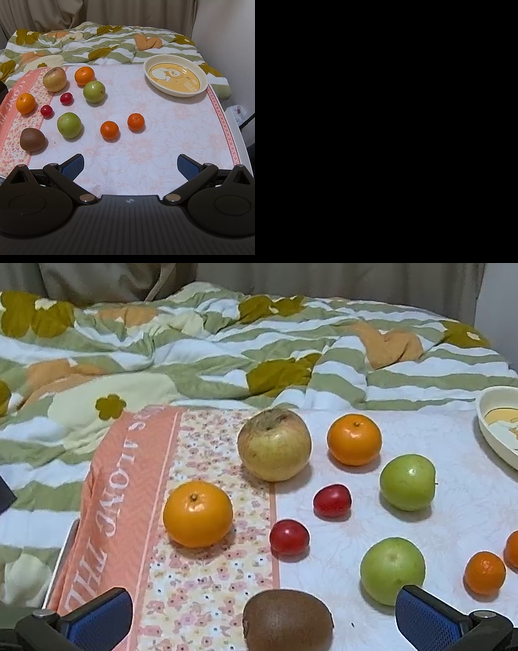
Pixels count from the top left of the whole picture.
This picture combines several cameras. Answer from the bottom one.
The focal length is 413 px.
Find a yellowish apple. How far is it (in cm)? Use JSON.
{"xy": [274, 443], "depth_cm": 36.9}
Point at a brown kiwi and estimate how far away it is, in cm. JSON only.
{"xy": [288, 627], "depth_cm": 25.9}
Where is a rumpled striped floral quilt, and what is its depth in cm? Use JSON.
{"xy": [165, 357], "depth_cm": 99.0}
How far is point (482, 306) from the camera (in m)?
1.288
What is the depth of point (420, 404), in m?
0.858
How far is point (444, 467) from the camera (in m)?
0.428
